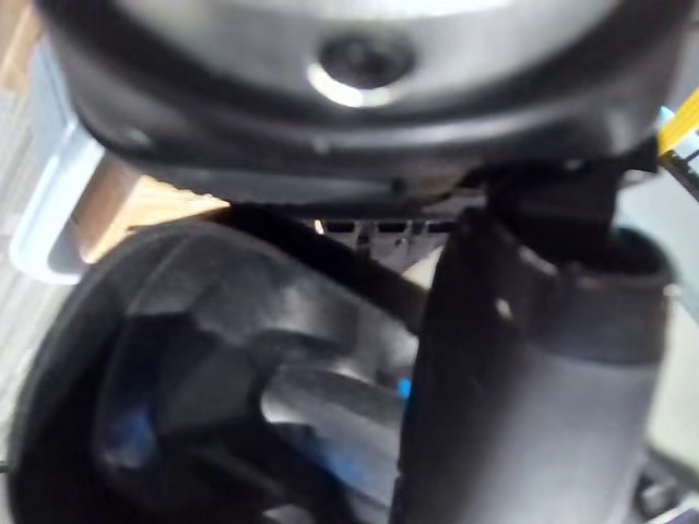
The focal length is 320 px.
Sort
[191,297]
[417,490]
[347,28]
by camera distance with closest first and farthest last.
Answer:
[347,28] < [417,490] < [191,297]

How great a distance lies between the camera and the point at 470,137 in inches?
1.79

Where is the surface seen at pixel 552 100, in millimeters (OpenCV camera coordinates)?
(25, -23, 43)

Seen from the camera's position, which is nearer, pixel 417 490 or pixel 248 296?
pixel 417 490

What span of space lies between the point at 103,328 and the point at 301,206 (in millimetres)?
72

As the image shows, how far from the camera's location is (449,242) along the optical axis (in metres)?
0.061

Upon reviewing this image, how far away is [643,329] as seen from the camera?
1.70 inches

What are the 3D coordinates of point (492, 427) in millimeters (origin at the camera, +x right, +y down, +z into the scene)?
(20, 23, 51)

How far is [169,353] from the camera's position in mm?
115

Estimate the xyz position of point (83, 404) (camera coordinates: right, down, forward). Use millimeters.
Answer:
(-79, 35, 91)

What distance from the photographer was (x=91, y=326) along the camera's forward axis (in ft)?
0.296

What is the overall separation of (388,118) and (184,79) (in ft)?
0.088

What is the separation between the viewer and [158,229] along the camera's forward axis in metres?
0.094

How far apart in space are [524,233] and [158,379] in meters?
0.126

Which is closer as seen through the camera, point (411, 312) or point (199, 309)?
point (411, 312)

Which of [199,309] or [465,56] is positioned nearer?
[465,56]

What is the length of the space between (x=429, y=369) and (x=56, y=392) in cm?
9.4

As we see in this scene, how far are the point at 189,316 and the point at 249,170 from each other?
8.6 centimetres

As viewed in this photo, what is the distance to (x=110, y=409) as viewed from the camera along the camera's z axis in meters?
0.102

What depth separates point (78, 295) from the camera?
0.097 meters

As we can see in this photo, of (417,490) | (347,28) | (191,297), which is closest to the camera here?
(347,28)

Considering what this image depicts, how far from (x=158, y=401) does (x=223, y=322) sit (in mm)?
36

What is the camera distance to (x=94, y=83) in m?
0.043
